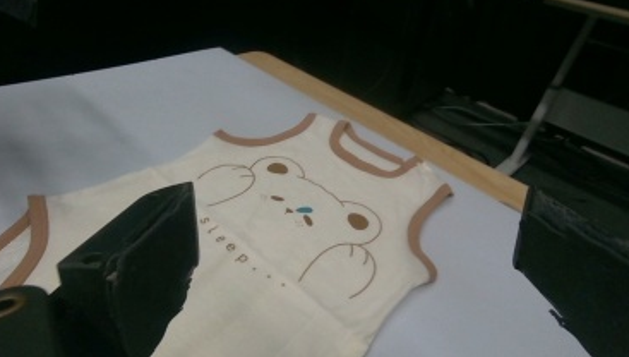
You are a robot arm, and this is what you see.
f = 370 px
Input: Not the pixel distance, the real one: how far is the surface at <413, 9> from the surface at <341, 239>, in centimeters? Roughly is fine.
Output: 139 centimeters
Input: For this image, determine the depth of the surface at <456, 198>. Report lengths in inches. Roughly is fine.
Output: 16 inches
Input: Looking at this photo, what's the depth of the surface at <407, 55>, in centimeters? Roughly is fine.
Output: 159 centimeters
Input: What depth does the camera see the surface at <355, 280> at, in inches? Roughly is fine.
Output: 12 inches
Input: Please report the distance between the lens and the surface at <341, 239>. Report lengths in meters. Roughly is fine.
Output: 0.34 meters
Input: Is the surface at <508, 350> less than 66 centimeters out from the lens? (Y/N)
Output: Y
